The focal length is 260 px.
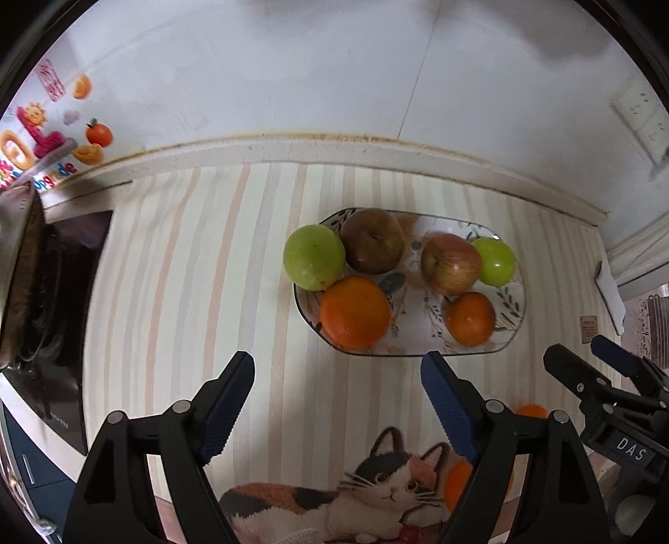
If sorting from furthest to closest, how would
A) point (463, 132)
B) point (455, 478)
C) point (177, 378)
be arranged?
point (463, 132) → point (177, 378) → point (455, 478)

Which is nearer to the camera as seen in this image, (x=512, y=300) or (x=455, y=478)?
(x=455, y=478)

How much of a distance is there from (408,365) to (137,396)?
0.329m

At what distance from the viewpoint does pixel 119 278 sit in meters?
0.263

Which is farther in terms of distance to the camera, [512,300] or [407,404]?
[512,300]

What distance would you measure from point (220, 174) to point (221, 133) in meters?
0.061

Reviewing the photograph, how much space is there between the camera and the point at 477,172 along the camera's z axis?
0.314 meters

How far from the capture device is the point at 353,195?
316 mm

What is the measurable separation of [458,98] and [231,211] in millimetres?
312

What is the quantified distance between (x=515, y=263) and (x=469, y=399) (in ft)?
0.793

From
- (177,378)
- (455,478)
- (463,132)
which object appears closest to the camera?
(455,478)

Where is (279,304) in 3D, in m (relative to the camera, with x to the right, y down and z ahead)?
(-0.061, 0.022, 0.269)

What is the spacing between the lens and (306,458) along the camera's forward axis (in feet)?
0.732

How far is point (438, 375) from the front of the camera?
9.7 cm

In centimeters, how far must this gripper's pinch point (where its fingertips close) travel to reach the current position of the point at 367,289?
9.7

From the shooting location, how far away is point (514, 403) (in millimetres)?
248

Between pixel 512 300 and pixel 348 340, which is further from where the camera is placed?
pixel 512 300

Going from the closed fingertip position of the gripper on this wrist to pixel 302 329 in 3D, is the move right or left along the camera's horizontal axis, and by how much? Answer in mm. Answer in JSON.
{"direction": "left", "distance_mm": 35}

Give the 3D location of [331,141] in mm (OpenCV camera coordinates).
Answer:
(-6, -181, 290)

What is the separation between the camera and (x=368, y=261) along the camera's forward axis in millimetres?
229

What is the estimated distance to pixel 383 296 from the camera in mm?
226

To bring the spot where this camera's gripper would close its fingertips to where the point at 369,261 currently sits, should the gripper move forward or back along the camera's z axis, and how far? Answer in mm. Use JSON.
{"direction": "forward", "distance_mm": 99}

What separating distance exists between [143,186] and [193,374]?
30.8 centimetres

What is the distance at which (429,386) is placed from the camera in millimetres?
104

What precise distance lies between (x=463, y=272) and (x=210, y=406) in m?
0.227

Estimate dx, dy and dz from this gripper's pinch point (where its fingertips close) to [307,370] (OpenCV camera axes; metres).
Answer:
(-0.029, 0.054, 0.121)

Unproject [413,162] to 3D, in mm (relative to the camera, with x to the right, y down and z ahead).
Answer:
(106, -168, 315)
